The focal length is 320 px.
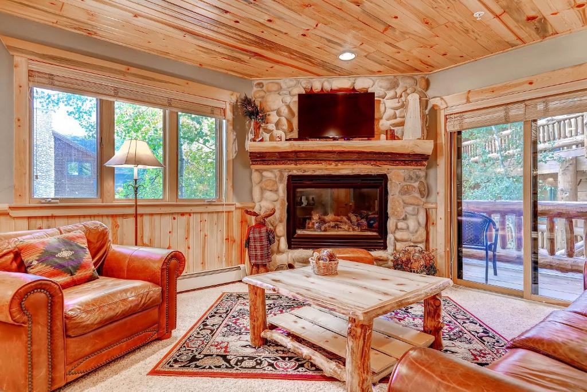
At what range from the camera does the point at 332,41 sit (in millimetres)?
3051

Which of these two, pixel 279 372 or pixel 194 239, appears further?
pixel 194 239

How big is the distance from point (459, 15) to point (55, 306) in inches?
131

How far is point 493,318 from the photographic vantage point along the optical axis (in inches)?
105

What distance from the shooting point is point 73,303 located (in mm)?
1723

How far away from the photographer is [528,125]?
10.4 ft

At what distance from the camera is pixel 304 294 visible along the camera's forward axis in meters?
1.73

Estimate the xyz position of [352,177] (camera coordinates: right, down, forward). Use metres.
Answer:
(0.71, -0.23, 3.90)

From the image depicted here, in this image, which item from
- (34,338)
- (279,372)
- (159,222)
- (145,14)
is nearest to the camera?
(34,338)

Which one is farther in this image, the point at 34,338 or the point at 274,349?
the point at 274,349

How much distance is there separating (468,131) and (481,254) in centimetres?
137

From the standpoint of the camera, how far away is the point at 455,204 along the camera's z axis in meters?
3.70

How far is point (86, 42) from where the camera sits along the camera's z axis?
2.96 metres

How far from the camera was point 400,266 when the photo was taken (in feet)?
11.9

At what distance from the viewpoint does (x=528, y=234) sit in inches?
125

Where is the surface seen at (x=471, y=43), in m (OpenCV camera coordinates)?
(1.70, -1.45, 3.10)

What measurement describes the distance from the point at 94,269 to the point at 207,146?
195 cm

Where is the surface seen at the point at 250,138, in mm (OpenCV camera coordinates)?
(-497, -673, 3775)

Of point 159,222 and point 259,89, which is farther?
point 259,89

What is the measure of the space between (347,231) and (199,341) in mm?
2281

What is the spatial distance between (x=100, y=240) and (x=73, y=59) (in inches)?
65.7

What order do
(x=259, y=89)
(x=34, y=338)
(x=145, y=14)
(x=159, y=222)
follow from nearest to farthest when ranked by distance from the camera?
(x=34, y=338) → (x=145, y=14) → (x=159, y=222) → (x=259, y=89)

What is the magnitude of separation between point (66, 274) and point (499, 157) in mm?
3930
